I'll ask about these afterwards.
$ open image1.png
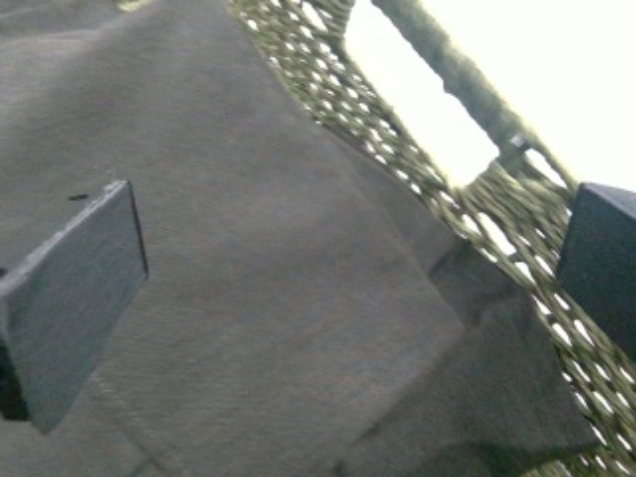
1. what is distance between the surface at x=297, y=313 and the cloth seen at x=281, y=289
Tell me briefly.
Roughly 10 millimetres.
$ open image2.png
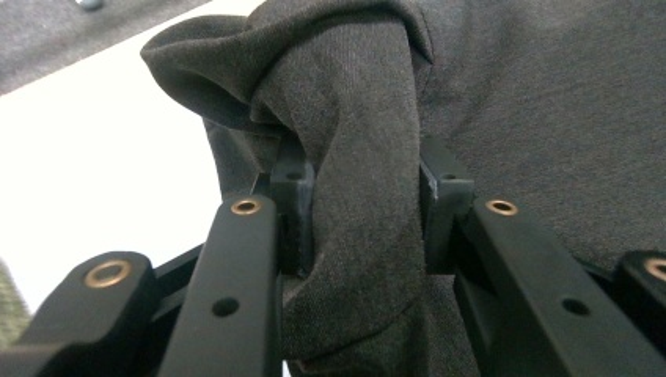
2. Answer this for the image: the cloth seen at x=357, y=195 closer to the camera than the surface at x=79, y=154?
Yes.
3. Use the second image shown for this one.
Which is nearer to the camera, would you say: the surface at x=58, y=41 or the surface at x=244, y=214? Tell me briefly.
Should be the surface at x=244, y=214.
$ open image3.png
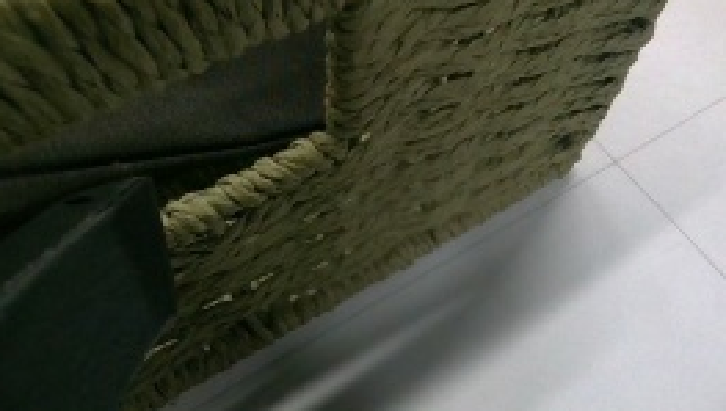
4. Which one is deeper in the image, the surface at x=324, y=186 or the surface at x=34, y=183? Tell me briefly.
The surface at x=34, y=183 is further.
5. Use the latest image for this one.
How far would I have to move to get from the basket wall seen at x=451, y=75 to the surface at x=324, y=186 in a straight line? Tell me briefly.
Close to 32 millimetres.
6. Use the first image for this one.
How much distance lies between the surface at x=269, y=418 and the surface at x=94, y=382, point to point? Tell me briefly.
I'd say 58 millimetres.
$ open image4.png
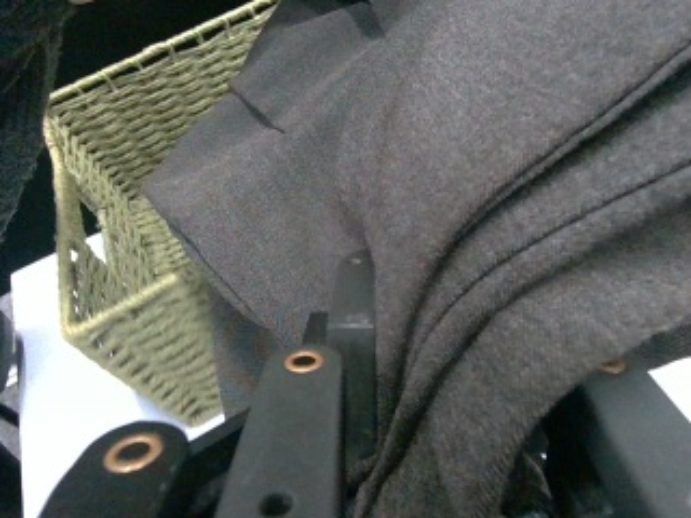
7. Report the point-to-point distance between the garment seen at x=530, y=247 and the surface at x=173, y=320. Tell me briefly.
My estimate is 218 millimetres.
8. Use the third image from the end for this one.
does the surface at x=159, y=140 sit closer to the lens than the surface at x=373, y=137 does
No.
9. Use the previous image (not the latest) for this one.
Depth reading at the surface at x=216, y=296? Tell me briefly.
Somewhere near 132 millimetres.
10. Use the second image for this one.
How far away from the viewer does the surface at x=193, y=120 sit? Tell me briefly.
264 millimetres.
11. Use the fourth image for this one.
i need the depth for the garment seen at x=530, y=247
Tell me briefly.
About 65 millimetres.
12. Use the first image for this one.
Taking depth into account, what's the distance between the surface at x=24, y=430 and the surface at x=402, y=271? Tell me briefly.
Straight line: 133 millimetres.
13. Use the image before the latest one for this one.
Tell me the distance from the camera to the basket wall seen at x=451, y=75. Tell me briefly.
It's roughly 114 millimetres from the lens.
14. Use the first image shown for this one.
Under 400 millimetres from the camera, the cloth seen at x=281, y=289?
Yes.
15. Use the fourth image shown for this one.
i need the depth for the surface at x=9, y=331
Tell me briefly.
373 millimetres from the camera.
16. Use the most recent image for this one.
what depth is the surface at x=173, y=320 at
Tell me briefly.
Looks like 248 millimetres.
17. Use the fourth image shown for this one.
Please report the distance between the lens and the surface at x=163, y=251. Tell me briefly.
I'd say 413 millimetres.
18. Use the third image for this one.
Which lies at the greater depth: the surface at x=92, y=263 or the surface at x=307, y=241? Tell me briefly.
It would be the surface at x=307, y=241.
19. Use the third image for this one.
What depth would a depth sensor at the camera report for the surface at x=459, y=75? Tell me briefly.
The camera is 115 millimetres from the surface at x=459, y=75.
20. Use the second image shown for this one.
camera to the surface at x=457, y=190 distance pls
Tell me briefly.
That's 82 millimetres.
